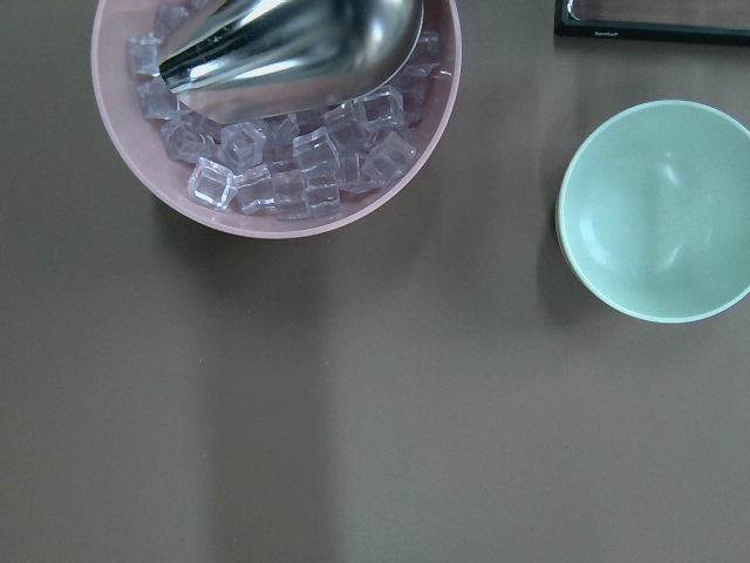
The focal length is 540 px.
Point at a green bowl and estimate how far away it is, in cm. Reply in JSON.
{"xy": [654, 198], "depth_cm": 36.8}
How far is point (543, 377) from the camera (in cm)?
38.0
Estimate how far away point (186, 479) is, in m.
0.385
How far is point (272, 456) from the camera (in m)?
0.384
